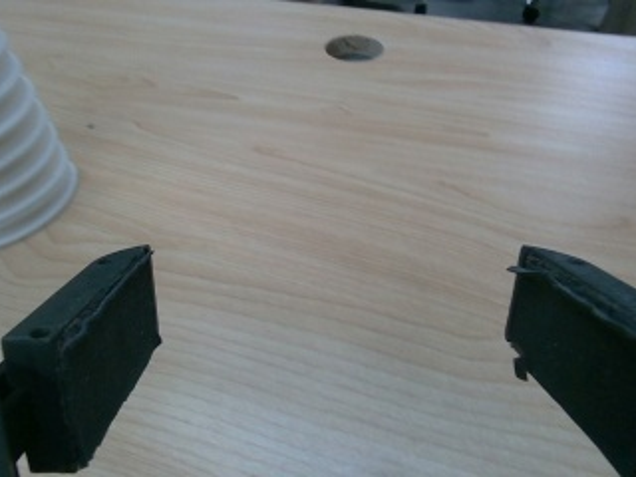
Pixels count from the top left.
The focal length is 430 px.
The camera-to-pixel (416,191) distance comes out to 24.6 cm.
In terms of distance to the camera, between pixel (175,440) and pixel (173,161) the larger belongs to pixel (173,161).
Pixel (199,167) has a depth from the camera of 26.0 cm.
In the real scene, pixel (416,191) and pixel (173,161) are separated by 14.7 cm, point to point.
